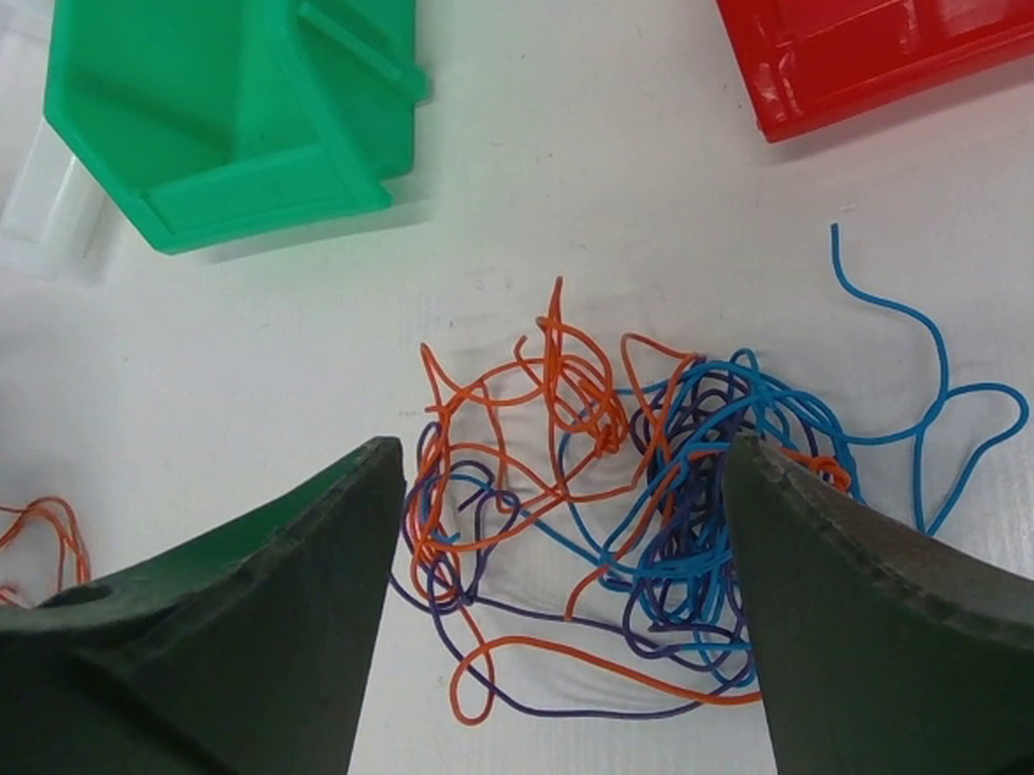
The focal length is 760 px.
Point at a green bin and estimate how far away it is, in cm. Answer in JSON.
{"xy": [236, 79], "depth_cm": 34.9}
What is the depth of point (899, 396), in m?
0.217
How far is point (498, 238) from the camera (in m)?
0.282
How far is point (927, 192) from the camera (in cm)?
22.1
